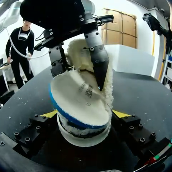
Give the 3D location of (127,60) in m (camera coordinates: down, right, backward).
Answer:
(-0.131, 0.219, -0.338)

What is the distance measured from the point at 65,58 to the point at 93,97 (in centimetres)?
7.5

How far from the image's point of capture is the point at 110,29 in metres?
1.091

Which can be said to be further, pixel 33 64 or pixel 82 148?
pixel 33 64

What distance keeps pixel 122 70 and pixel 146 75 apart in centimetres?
20.2

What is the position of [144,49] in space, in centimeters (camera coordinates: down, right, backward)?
(-73.3, 120.5, -105.9)

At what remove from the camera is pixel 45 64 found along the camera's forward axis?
152.9 centimetres

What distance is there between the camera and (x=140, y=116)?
0.116 meters

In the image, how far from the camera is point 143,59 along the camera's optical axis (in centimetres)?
32.7

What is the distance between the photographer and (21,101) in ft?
0.439

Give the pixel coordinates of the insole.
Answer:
(78, 97)

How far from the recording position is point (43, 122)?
0.205ft

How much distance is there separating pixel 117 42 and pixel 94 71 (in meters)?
1.496

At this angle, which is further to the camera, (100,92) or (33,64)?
(33,64)

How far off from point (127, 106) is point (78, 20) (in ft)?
0.599

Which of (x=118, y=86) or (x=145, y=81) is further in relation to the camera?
(x=145, y=81)

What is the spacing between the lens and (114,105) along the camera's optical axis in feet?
0.488

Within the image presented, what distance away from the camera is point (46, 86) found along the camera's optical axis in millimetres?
203
